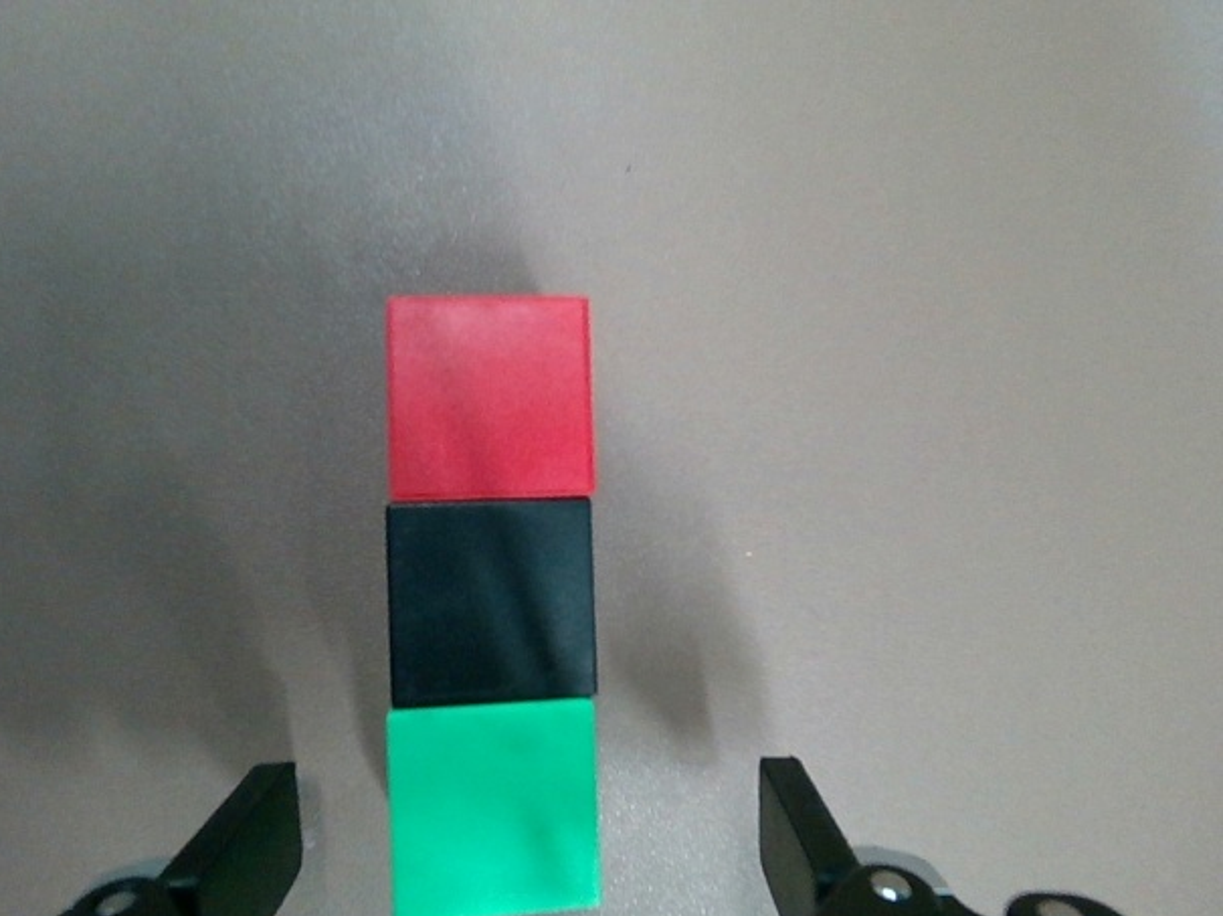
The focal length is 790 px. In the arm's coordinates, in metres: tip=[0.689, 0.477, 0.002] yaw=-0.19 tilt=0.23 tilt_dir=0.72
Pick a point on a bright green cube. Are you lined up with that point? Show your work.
Bright green cube: pixel (492, 783)
Going straight down, the gripper lands at: (529, 773)
Offset right in the picture ≈ -0.009 m
Offset up in the picture ≈ 0.009 m
Picture right, in the arm's axes = (cos(yaw), sin(yaw)) = (cos(-0.19), sin(-0.19)) = (0.982, -0.189)
Picture up, in the arm's axes = (-sin(yaw), cos(yaw)) = (0.189, 0.982)
Move = offset right * picture right + offset up * picture up = -0.009 * (0.982, -0.189) + 0.009 * (0.189, 0.982) = (-0.007, 0.011) m
Goal = tip + move = (0.689, 0.477) + (-0.007, 0.011) = (0.682, 0.488) m
Distance to move = sqrt((-0.007)^2 + 0.011^2) = 0.013 m
Lined up (within 0.02 m)? 0.013 < 0.02, so yes
